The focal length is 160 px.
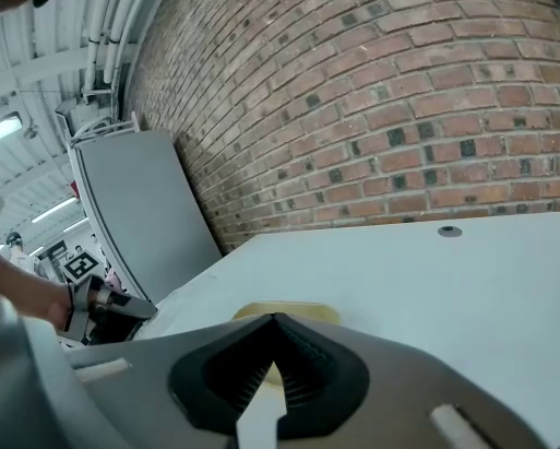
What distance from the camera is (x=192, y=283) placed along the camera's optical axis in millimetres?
523

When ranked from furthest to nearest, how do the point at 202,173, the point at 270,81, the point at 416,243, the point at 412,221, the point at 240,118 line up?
the point at 202,173 → the point at 240,118 → the point at 270,81 → the point at 412,221 → the point at 416,243

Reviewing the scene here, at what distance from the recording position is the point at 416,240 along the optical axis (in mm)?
313

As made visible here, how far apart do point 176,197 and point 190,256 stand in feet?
1.120

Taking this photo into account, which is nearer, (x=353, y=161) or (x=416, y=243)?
(x=416, y=243)

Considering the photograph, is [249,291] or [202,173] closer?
[249,291]

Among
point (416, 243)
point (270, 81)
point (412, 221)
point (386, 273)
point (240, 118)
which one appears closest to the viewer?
point (386, 273)

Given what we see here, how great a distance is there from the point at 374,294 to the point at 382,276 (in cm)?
4.7

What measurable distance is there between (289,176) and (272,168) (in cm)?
8.0

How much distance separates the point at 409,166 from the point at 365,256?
0.268 m

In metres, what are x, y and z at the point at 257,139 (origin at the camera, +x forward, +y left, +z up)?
(0.590, 0.086, 0.325)

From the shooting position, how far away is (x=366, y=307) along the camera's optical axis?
0.222 m

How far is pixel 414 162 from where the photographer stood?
34.5cm

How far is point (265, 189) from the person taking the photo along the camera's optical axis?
2.198 ft

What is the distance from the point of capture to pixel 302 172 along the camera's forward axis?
544mm

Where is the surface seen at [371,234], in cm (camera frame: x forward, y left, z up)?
(42.1, -25.3, -2.5)

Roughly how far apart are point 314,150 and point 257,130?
242 millimetres

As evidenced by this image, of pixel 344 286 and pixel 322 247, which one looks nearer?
pixel 344 286

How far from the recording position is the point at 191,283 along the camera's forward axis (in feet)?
1.728

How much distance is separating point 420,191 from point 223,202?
33.88 inches

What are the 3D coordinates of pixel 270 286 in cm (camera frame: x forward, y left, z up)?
(37.0, 2.3, -14.6)

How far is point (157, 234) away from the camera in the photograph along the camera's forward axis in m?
0.731

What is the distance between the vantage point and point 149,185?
71.8cm
